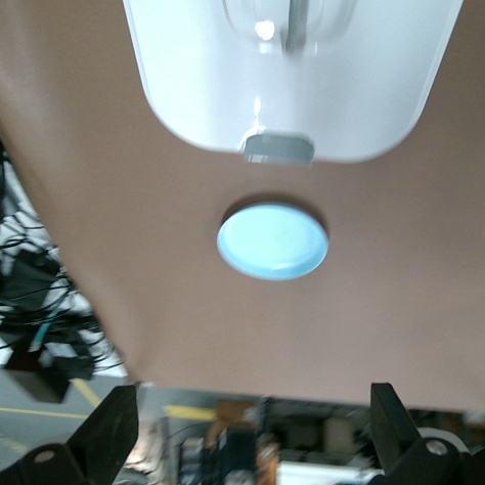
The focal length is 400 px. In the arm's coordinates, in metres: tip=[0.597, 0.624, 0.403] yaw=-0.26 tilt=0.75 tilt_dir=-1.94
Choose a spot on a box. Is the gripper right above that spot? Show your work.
Box: pixel (288, 72)
Spot straight below the gripper: (293, 91)
Offset right in the image ≈ -0.005 m
Offset up in the image ≈ 0.016 m
Image right, in the arm's axes = (cos(yaw), sin(yaw)) = (cos(-0.26), sin(-0.26)) = (0.966, -0.257)
Image up, in the arm's axes = (-sin(yaw), cos(yaw)) = (0.257, 0.966)
Move = offset right * image right + offset up * image up = -0.005 * (0.966, -0.257) + 0.016 * (0.257, 0.966) = (-0.001, 0.017) m
Target = tip + move = (0.597, 0.624) + (-0.001, 0.017) = (0.596, 0.641) m
Distance to move = sqrt((-0.001)^2 + 0.017^2) = 0.017 m
Lined up (within 0.02 m)? 0.017 < 0.02, so yes
